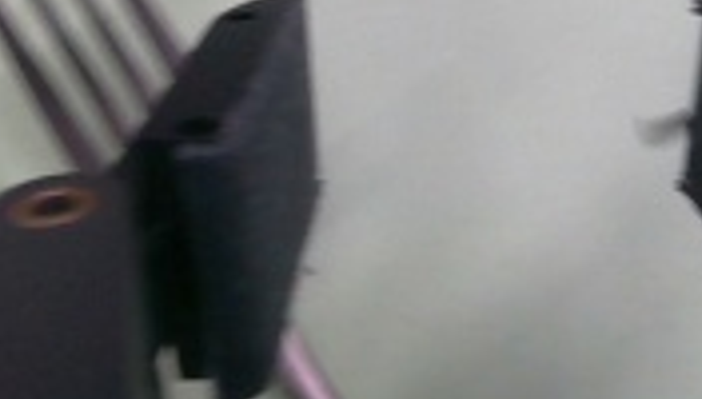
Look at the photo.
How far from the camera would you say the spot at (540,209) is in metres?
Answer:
Close to 0.144 m.
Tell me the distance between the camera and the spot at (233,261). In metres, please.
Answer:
Looks like 0.085 m.
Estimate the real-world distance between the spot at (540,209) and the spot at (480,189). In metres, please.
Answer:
I'd say 0.011 m.
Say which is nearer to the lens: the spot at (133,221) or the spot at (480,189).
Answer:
It's the spot at (133,221).
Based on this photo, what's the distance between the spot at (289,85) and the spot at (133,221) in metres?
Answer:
Looks like 0.028 m.
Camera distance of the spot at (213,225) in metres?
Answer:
The depth is 0.082 m.
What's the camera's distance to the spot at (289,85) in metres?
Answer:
Approximately 0.099 m.
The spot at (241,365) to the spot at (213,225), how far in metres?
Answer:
0.017 m or so.
